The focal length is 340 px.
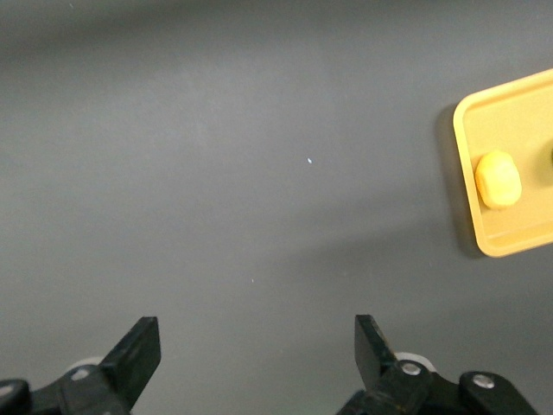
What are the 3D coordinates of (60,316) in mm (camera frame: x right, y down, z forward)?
(-395, 190, 598)

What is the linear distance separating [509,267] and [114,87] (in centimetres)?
72.3

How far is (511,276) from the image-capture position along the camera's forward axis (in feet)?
1.907

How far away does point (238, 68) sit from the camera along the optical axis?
51.5 cm

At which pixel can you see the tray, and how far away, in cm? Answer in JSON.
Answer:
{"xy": [518, 118], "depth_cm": 52.6}

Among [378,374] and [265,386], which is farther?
[265,386]

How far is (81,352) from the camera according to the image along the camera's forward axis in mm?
611

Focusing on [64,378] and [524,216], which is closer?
[64,378]

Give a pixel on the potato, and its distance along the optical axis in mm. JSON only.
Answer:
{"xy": [498, 178], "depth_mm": 505}

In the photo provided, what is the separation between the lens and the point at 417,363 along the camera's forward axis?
10.8 centimetres

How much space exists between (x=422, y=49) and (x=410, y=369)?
53.2 cm

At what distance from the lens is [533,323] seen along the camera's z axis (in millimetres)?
599

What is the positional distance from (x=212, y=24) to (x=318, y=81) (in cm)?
18.2

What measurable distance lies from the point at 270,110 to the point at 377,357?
464mm

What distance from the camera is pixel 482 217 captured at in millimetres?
555

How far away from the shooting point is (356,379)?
0.621 m

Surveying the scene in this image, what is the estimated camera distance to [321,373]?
0.619m

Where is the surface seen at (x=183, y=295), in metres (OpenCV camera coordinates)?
(-0.168, 0.148, 0.589)

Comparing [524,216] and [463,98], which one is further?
[524,216]
